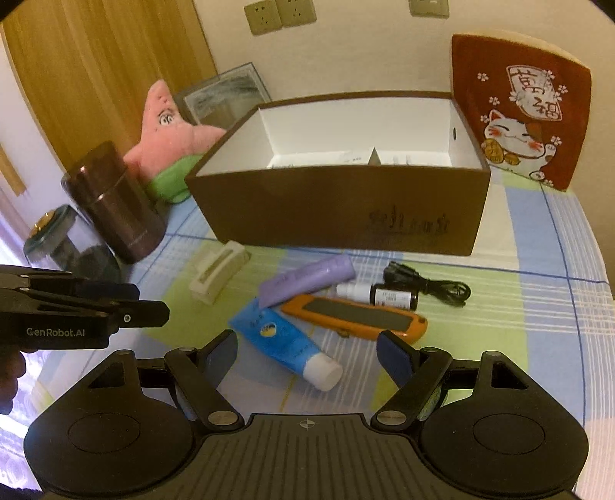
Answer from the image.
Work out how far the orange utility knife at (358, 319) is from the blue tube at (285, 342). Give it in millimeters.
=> 73 millimeters
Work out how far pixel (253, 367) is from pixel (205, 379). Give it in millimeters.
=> 215 millimeters
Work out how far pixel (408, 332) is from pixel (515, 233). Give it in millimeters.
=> 217 millimeters
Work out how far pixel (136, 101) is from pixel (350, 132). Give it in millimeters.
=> 439 millimeters
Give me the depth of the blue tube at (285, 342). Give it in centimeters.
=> 26.9 centimeters
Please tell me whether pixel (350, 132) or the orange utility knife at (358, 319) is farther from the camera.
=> pixel (350, 132)
